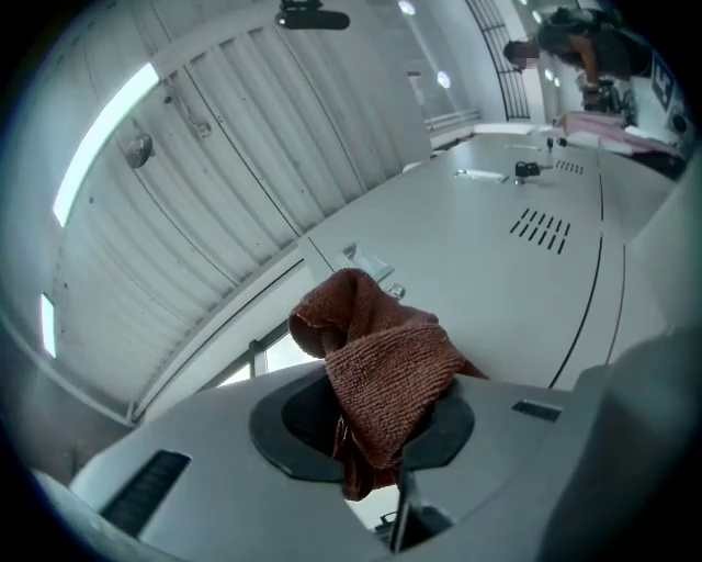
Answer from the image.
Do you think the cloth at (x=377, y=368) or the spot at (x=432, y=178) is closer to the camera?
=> Of the cloth at (x=377, y=368) and the spot at (x=432, y=178), the camera is closer to the cloth at (x=377, y=368).
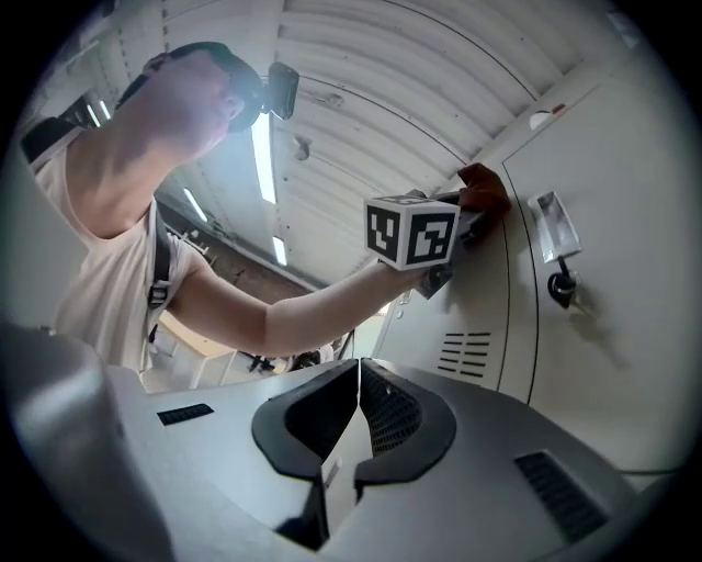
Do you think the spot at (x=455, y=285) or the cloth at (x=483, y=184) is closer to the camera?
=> Of the spot at (x=455, y=285) and the cloth at (x=483, y=184), the camera is closer to the cloth at (x=483, y=184).
